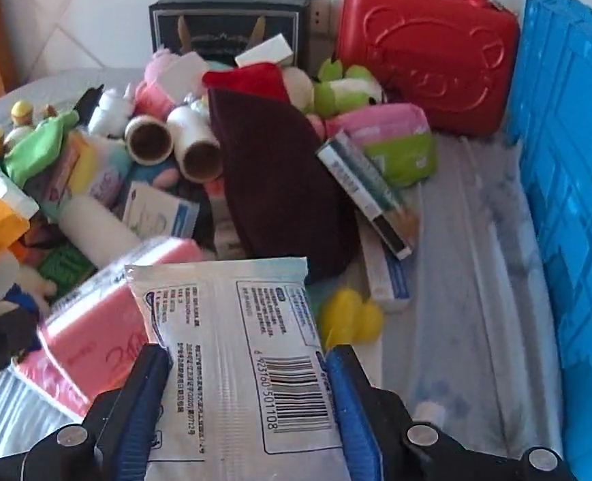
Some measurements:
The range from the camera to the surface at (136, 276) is 13.5 cm.
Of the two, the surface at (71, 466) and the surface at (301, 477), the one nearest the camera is the surface at (71, 466).
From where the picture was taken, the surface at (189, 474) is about 9.1 cm away.
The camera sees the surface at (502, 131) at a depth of 55.3 cm.
